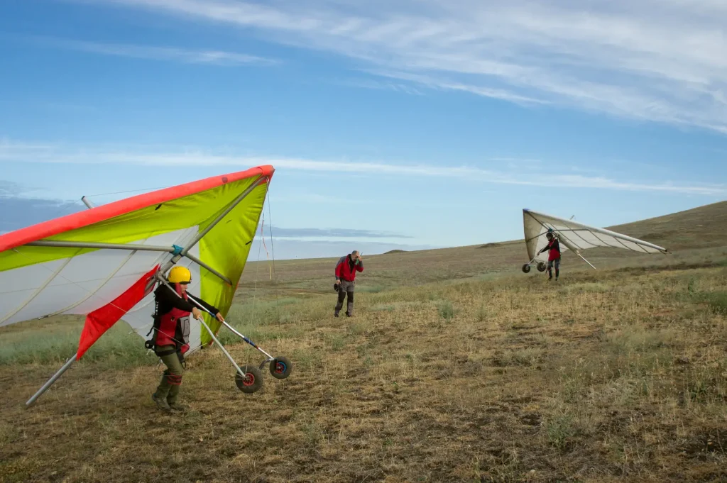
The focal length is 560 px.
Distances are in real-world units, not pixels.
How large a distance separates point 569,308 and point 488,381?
20.4 feet

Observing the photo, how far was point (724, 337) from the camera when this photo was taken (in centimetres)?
888

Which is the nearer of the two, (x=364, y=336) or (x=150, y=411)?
(x=150, y=411)

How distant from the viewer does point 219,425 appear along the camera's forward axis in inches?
294

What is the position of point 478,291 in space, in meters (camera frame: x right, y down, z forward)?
(4.02, 1.77, 19.48)

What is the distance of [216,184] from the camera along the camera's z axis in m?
7.65

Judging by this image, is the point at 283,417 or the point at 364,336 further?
the point at 364,336

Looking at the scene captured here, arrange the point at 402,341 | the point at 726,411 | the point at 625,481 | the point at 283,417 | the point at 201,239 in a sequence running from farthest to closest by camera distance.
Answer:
the point at 402,341
the point at 201,239
the point at 283,417
the point at 726,411
the point at 625,481

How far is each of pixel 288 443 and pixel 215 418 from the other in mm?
1620

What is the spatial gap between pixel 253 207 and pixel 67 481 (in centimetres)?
531

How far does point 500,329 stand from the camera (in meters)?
12.1

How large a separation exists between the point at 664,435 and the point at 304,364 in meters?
6.28

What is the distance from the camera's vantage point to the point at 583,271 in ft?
83.0

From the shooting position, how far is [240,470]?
19.6 ft

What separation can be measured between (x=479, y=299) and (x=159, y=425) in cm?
1141

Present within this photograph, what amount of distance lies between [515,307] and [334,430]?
913 cm

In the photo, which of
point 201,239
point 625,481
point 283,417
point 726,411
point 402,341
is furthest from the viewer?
point 402,341

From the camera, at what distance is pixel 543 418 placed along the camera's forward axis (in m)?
6.46

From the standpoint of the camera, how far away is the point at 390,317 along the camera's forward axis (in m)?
15.2

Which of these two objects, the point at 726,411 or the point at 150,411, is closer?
the point at 726,411

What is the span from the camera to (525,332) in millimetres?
11539

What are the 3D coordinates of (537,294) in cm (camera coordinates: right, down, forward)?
(539, 165, 1720)

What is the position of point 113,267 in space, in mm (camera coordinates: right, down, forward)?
(-3519, 370, 7840)
